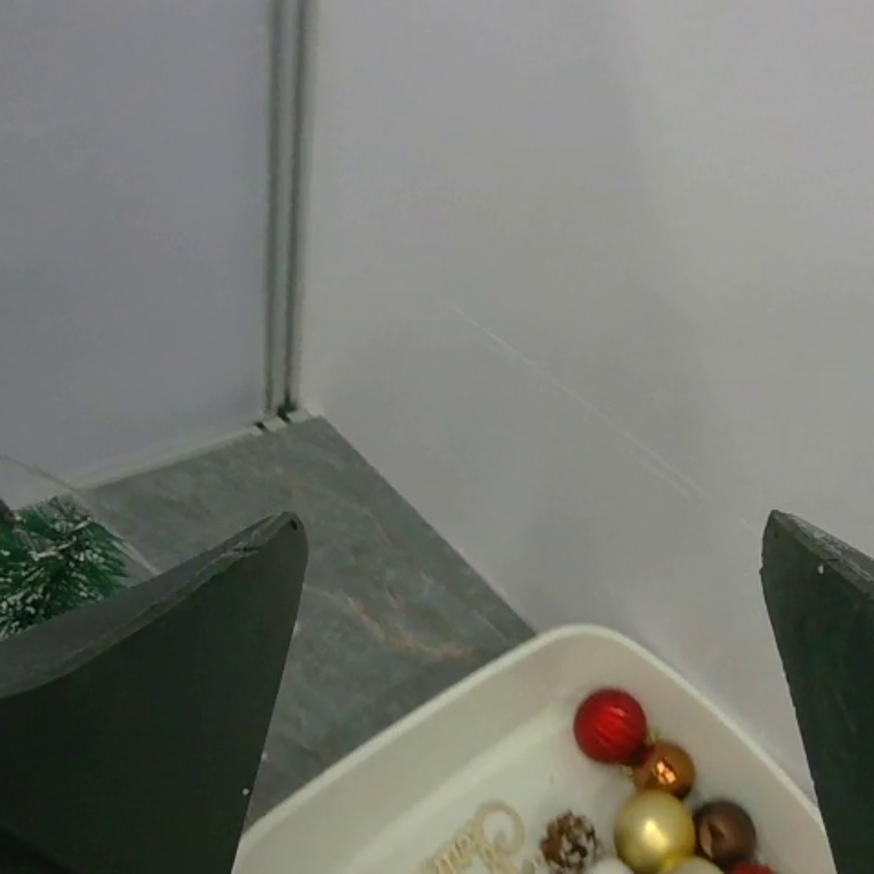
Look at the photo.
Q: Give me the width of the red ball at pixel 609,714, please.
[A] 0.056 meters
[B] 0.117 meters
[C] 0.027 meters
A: A
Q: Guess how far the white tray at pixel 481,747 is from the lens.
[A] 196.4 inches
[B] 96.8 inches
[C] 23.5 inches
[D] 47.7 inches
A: C
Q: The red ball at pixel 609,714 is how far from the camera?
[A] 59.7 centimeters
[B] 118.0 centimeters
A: A
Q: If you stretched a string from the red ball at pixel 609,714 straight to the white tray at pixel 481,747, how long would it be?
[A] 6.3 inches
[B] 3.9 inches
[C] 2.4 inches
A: B
